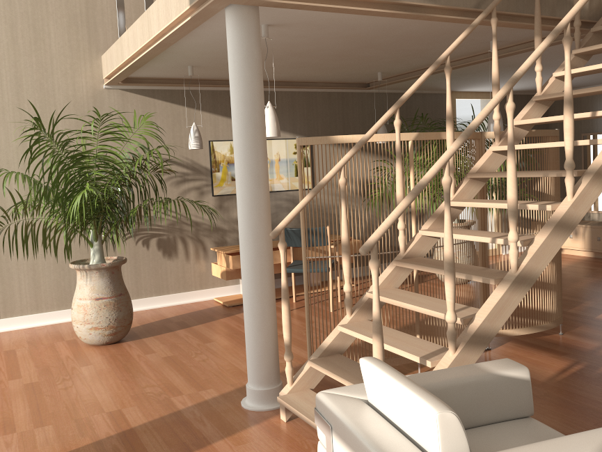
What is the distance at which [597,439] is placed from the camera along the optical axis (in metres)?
1.87

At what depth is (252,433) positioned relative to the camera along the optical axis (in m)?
3.44

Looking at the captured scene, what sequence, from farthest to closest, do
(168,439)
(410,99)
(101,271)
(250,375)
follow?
(410,99), (101,271), (250,375), (168,439)

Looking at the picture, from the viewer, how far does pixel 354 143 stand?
7.89 metres

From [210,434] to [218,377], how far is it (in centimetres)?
97

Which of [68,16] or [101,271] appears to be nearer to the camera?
[101,271]

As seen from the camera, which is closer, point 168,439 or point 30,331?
point 168,439

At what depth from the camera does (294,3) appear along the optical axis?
11.7 feet

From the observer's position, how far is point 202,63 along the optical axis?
5.82 meters

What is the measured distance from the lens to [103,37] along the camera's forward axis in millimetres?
6414

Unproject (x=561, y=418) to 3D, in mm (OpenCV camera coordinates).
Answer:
(1434, 1062, 3382)

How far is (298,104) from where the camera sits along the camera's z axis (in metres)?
7.49

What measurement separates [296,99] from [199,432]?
483cm

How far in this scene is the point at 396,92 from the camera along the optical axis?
8120 millimetres

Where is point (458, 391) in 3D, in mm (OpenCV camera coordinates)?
(626, 653, 2440)

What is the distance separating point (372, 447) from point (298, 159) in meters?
2.34

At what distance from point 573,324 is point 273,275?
115 inches

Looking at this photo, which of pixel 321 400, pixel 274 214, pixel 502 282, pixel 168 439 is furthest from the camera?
pixel 274 214

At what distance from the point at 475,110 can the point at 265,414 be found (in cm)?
643

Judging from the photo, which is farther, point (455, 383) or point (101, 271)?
point (101, 271)

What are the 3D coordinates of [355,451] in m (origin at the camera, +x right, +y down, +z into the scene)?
(0.18, 0.75, 2.05)

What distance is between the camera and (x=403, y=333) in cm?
341

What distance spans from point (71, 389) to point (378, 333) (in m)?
2.61
